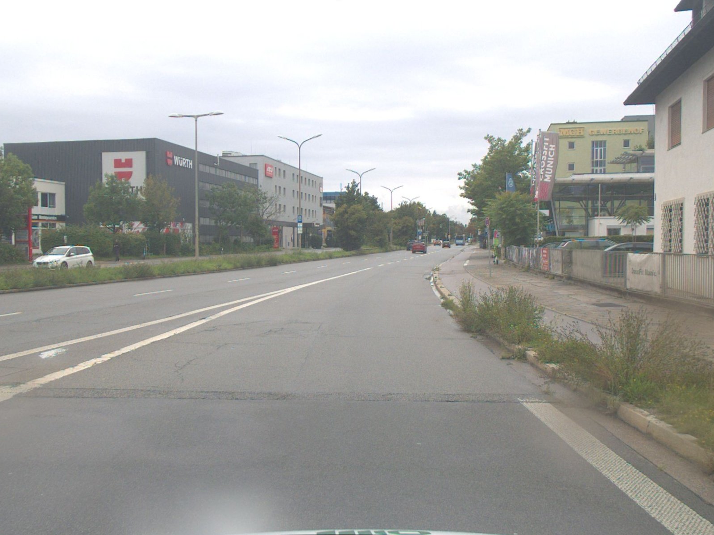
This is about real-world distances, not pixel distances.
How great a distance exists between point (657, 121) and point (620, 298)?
9.81 meters

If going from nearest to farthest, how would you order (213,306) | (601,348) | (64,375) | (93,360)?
(601,348), (64,375), (93,360), (213,306)

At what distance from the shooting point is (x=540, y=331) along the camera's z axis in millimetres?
11874

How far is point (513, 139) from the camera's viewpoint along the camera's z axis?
71.8 m

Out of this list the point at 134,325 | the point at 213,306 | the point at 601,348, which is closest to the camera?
the point at 601,348

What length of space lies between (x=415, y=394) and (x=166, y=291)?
17.7 metres

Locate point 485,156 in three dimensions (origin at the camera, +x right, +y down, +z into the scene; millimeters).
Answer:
(12424, -10194, 69889)

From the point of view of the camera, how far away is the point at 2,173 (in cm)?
5220

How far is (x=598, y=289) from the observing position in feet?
74.2

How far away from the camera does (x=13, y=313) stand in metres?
16.3

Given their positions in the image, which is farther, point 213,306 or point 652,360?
point 213,306

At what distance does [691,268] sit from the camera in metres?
15.9

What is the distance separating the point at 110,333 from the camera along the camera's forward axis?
13.0m

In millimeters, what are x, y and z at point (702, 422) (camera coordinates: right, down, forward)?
(2867, 1233, 6084)

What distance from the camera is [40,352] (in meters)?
10.6

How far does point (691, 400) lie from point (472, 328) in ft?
26.0

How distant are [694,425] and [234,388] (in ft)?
15.4

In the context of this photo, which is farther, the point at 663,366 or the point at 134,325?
the point at 134,325

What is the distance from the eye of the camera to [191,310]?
17470 mm

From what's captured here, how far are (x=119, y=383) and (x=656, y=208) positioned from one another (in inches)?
893

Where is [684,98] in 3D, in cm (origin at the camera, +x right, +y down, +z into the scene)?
(1008, -495, 2245)

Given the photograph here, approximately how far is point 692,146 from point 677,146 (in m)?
1.69

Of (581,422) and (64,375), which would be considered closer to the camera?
(581,422)
